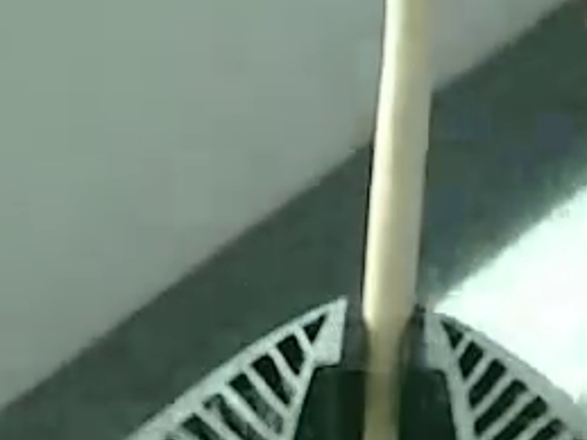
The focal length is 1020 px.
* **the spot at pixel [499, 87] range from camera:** 544 mm
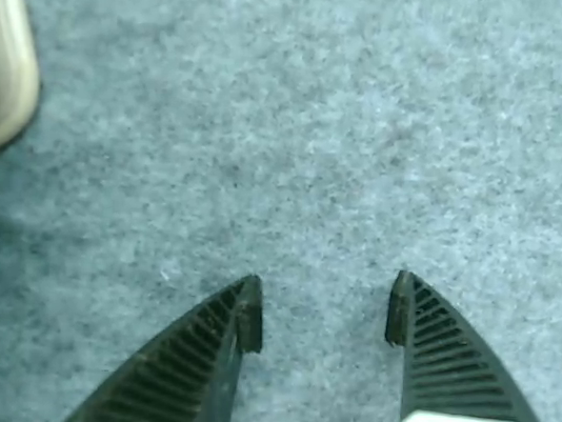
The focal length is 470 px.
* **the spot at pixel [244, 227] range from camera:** 127 mm
